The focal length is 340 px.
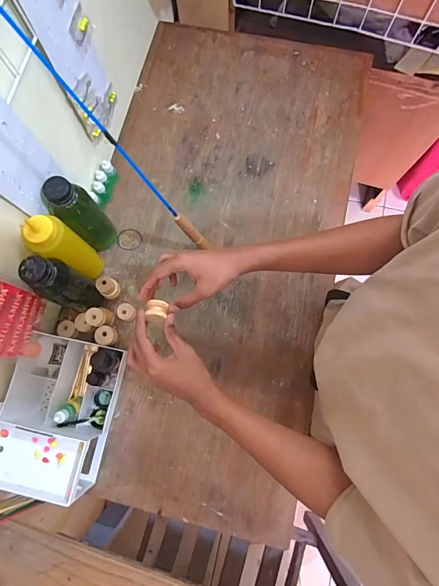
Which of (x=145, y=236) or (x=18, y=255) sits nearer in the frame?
(x=18, y=255)

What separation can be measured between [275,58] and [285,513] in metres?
0.91

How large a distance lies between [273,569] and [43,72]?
1.11 meters

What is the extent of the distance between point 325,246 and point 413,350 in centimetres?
19.4

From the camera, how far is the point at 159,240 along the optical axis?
26.95 inches

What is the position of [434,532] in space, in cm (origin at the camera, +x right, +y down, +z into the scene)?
(13.5, 15.0, 21.4)

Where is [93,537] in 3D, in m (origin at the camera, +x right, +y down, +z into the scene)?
(-0.219, 0.423, 0.591)

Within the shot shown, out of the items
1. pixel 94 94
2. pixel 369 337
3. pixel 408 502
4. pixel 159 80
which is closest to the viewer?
pixel 408 502

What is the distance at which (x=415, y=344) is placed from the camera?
0.28 m

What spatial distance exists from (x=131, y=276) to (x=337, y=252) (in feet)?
1.28

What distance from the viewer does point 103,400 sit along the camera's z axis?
60.5 cm

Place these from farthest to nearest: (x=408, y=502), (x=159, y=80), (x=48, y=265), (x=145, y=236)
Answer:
(x=159, y=80), (x=145, y=236), (x=48, y=265), (x=408, y=502)

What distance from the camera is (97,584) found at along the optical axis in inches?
18.87

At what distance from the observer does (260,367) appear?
0.62m

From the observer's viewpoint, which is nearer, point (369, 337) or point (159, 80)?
point (369, 337)

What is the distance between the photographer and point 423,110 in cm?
90.8

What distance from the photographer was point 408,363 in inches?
11.09

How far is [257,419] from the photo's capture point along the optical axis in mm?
436

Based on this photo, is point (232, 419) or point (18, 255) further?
point (18, 255)

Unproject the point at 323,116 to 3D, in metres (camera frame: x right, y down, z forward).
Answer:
(0.223, -0.378, 0.730)

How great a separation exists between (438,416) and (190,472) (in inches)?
17.96

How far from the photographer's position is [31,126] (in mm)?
534

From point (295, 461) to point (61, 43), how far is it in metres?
0.62
